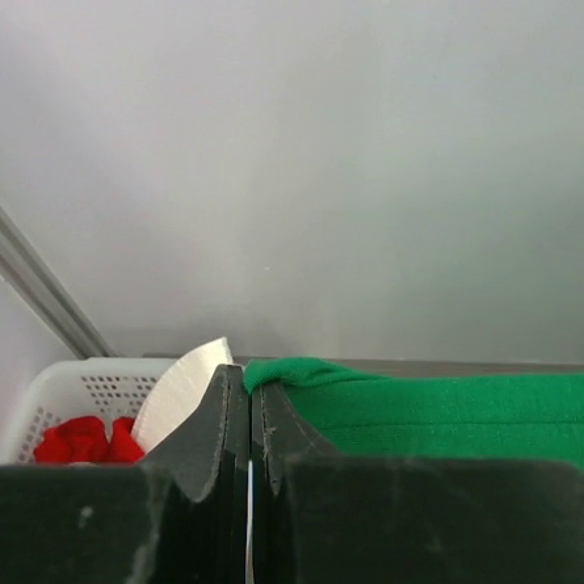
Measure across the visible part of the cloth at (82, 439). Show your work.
Real size ~ 9.2 cm
Edges: (42, 440), (132, 439)
Size in pixels = sqrt((132 - 42)**2 + (440 - 439)**2) = 90 px
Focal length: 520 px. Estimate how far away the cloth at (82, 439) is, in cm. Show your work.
Distance from the camera = focal length * real size / size in pixels = 520 * 9.2 / 90 = 53.2 cm
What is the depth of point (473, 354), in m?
0.586
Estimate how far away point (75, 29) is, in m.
0.323
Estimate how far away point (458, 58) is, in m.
0.308
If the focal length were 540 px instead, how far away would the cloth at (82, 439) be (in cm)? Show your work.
Distance from the camera = focal length * real size / size in pixels = 540 * 9.2 / 90 = 55.2 cm
